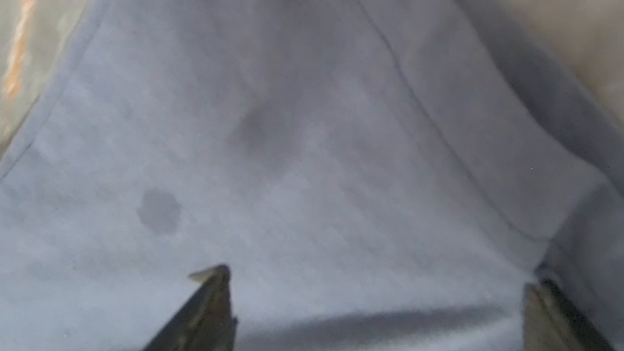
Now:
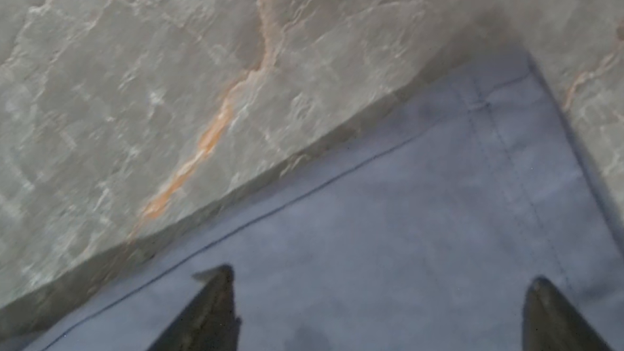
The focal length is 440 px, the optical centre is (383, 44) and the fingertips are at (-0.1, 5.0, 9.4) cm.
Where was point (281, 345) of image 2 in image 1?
[135, 215]
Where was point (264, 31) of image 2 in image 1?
out of view
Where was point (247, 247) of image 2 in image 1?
[74, 116]
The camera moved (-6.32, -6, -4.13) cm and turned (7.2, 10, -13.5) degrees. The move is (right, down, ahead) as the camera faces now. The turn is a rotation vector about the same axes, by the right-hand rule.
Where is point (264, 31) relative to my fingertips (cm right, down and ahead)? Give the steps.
Same point in image 1: out of view, so can't triangulate
Depth ≈ 15.3 cm
Right of the camera = (x - centre x) · depth / focal length = (264 - 383) · 15.3 / 440 = -4.1 cm
Down from the camera = (y - centre y) · depth / focal length = (31 - 44) · 15.3 / 440 = -0.5 cm
From the fingertips = (right, down, depth) - fingertips = (-4.1, -0.5, 15.3) - (-0.1, 5.0, 9.4) = (-4.0, -5.5, 5.9) cm
Would the fingertips close on that exact spot? no
